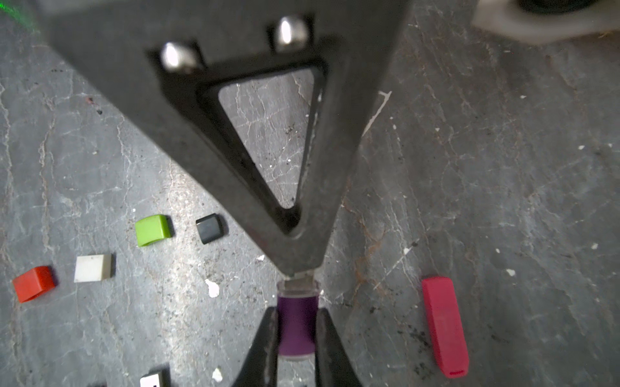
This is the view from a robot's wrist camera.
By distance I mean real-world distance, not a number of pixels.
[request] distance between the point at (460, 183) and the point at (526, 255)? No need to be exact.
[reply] roughly 0.07 m
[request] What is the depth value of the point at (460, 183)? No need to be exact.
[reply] roughly 0.17 m
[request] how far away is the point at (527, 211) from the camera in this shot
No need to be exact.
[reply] roughly 0.17 m
